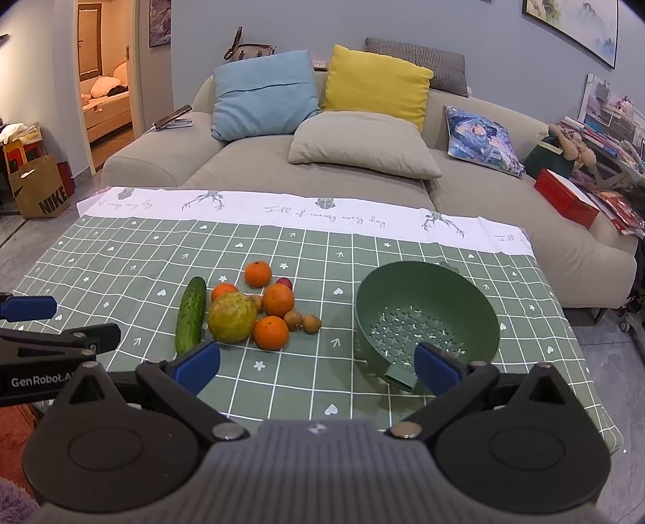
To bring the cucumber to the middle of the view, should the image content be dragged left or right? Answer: Right.
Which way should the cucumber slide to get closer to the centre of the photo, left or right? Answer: Right.
